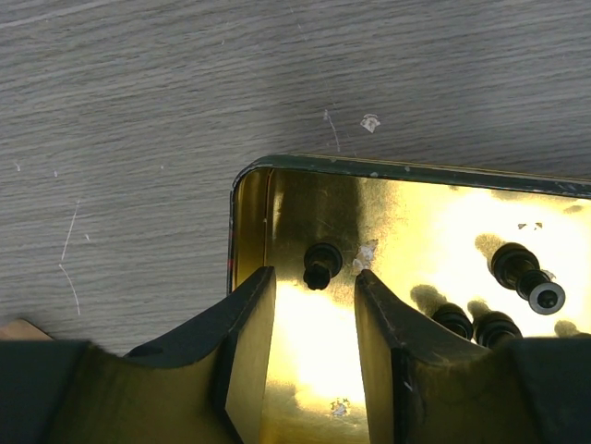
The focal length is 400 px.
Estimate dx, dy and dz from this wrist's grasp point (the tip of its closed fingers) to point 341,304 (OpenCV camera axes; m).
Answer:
(0.016, 0.020, 0.042)

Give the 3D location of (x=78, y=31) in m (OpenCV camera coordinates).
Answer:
(-0.101, -0.089, 0.192)

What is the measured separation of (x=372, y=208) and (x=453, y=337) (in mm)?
105

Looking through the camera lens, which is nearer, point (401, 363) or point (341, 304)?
point (401, 363)

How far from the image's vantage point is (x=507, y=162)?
0.165m

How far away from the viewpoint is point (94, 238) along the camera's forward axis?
211mm

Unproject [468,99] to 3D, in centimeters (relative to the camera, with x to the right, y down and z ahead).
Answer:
(7.3, -5.2, 16.4)

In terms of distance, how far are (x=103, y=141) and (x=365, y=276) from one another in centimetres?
14.7

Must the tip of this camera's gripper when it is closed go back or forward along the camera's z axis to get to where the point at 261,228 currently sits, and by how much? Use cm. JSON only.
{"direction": "forward", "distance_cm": 3.3}

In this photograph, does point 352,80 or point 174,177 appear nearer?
point 352,80

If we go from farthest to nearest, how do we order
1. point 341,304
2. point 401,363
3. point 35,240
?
point 35,240
point 341,304
point 401,363

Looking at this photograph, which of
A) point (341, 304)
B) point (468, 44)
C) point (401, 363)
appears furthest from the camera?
point (341, 304)

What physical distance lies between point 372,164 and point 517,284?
7.6 centimetres

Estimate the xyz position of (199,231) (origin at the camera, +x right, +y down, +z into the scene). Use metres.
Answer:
(-0.047, 0.005, 0.200)

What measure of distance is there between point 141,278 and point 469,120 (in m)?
0.175

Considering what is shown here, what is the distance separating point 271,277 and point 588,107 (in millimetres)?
145

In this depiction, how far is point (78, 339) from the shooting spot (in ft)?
0.742

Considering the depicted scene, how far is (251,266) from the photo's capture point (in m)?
0.168

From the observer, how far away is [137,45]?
18.8cm

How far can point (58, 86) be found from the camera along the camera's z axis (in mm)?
200

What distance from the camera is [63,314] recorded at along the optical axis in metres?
0.224

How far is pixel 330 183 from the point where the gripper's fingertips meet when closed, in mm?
49

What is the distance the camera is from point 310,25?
17.1cm

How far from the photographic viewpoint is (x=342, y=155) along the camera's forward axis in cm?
17.9

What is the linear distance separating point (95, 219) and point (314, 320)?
4.82 inches

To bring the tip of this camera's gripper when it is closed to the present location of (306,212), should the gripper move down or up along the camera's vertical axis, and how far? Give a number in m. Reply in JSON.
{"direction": "up", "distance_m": 0.024}
